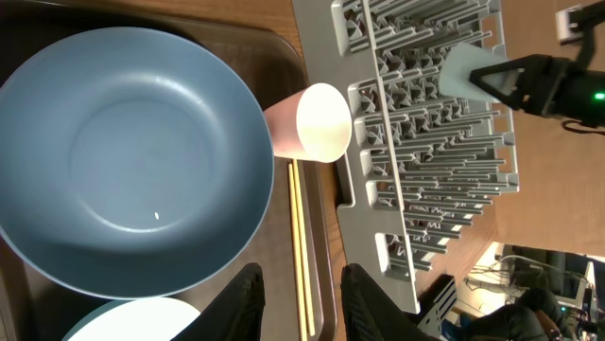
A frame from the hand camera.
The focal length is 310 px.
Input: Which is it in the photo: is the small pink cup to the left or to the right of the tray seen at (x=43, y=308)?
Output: right
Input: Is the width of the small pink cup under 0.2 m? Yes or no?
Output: Yes.
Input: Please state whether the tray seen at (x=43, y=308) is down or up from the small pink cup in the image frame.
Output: down
